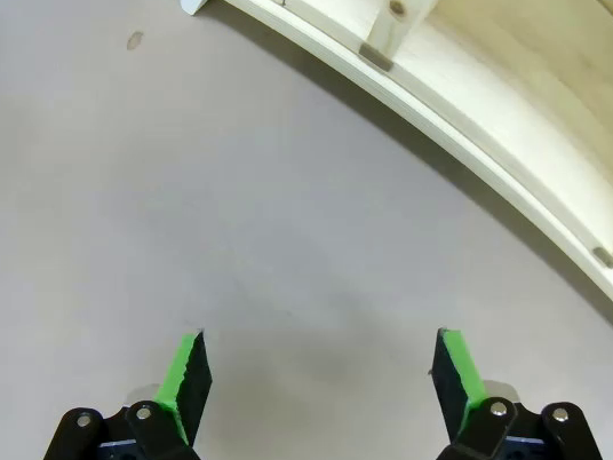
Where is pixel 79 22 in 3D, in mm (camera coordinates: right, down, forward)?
(-177, -161, 260)

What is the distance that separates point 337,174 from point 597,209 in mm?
170

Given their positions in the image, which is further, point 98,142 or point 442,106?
point 98,142

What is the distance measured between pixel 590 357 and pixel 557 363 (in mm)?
39

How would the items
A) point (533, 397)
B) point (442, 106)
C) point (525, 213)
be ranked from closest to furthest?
point (442, 106)
point (525, 213)
point (533, 397)

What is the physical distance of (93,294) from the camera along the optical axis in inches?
9.31

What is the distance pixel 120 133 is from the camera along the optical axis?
0.253 m

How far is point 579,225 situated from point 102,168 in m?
0.305

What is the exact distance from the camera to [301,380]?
0.802 feet

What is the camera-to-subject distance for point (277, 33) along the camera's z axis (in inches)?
10.80

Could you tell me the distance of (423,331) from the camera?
0.845 feet

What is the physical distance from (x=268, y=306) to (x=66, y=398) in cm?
15.0

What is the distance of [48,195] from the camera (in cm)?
24.1

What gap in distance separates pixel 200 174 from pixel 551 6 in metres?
0.276

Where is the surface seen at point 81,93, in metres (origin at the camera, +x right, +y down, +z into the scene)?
(-0.160, -0.097, 0.253)

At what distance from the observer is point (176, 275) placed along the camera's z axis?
245 millimetres

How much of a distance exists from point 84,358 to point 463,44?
30.3 centimetres

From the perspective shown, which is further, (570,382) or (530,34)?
(570,382)

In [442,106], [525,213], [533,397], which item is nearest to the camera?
[442,106]

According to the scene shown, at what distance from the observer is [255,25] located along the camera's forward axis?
27.4 centimetres

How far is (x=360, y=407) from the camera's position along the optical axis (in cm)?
24.6

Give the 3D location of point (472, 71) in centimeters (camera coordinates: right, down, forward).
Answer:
(9.6, -9.1, 21.3)
